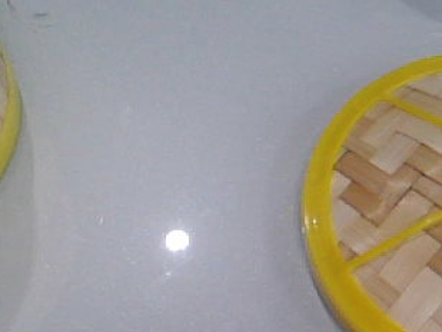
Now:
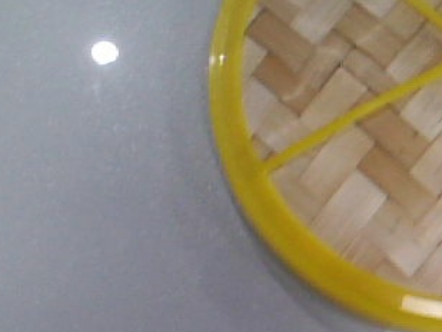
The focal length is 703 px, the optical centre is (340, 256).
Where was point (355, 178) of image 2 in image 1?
[426, 273]
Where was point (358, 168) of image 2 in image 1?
[428, 265]
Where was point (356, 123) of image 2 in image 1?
[425, 230]
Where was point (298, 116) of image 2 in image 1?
[376, 227]
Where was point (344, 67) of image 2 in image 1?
[414, 190]
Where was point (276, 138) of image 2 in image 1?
[359, 243]
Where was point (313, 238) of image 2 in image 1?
[391, 321]
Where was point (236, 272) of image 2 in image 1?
out of view
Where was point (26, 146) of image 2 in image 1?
[155, 255]
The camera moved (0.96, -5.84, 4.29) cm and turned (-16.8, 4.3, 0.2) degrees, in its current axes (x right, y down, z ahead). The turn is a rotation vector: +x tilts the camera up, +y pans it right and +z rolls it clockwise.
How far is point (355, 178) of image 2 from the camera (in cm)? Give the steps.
In image 1: (426, 273)
Lens distortion: small
Without the rotation = (426, 273) rotated by (16.8, -4.3, -0.2) degrees = (374, 62)
Shift in y = 62 - 178 = -116 px
Pixels from centre = 62 - 256 = -194 px
Depth = (focal length × move down - pixels from centre × move ahead) / shift = (703 × (-5.84) - (-194) × 4.29) / (-116) = (-4105.52 - (-832.26)) / (-116) = -3273.26 / (-116) = 28.2 cm
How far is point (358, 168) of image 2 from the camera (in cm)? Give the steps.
In image 1: (428, 265)
Lens distortion: small
Without the rotation = (428, 265) rotated by (16.8, -4.3, -0.2) degrees = (377, 54)
Shift in y = 54 - 168 = -114 px
Pixels from centre = 54 - 256 = -202 px
Depth = (focal length × move down - pixels from centre × move ahead) / shift = (703 × (-5.84) - (-202) × 4.29) / (-114) = (-4105.52 - (-866.58)) / (-114) = -3238.94 / (-114) = 28.4 cm
